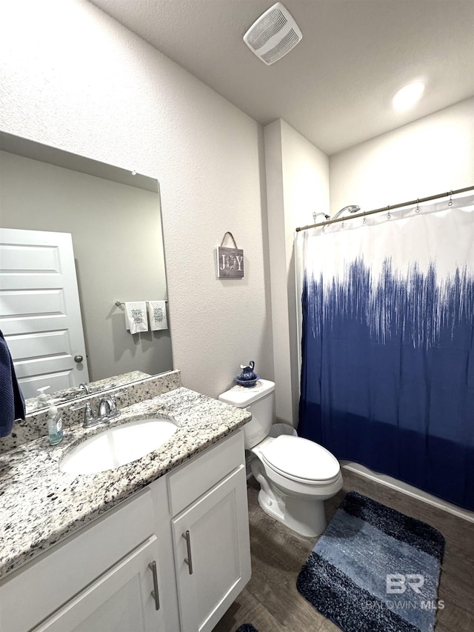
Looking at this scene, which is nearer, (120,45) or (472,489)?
(120,45)

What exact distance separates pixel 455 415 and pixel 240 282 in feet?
4.96

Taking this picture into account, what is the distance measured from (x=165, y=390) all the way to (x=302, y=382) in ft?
3.84

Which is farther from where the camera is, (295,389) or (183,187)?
(295,389)

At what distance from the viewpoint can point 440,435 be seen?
1508 millimetres

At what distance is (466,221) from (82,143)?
76.1 inches

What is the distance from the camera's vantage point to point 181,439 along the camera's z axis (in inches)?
34.7

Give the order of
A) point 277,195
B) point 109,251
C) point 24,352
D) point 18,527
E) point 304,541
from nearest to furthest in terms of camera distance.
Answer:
point 18,527, point 24,352, point 109,251, point 304,541, point 277,195

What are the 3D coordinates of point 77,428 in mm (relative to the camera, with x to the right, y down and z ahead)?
(-637, 450, 1007)

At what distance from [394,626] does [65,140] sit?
2.38 metres

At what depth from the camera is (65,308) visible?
105cm

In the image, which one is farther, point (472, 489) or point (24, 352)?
point (472, 489)

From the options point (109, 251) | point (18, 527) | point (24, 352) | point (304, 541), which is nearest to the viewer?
point (18, 527)

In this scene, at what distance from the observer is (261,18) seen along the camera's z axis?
1.15 m

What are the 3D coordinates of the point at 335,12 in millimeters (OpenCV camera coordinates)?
(453, -1390, 1154)

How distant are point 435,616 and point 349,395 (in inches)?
40.3

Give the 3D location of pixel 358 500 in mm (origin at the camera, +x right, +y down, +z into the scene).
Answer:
(801, 1213, 1658)

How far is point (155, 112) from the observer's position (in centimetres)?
130

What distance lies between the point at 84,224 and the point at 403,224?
1.75 m

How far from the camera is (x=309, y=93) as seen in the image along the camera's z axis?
162 centimetres

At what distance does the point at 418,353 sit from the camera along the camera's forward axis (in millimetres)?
1540

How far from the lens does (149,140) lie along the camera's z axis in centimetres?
128

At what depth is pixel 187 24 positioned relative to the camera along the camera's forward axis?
46.4 inches
